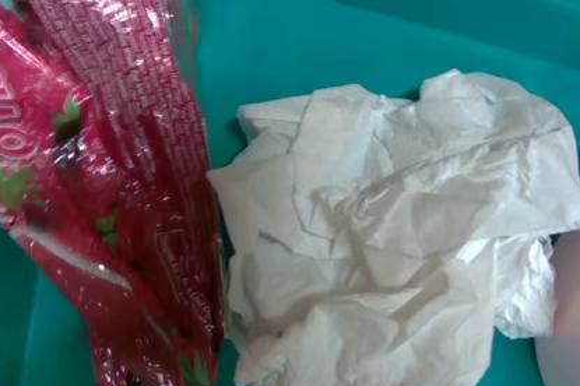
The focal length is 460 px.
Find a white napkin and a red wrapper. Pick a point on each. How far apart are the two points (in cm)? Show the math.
White napkin: at (399, 197), depth ~ 9.9 cm
Red wrapper: at (76, 139), depth ~ 9.3 cm
Difference across the image ~ 6.8 cm
Depth difference = 9.9 - 9.3 = 0.6 cm
Straight-line distance = sqrt(difference across the image**2 + depth difference**2) = sqrt(6.8**2 + 0.6**2) = 6.8 cm
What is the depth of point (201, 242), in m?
0.111
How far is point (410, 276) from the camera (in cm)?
9.2
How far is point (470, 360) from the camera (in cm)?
9.4
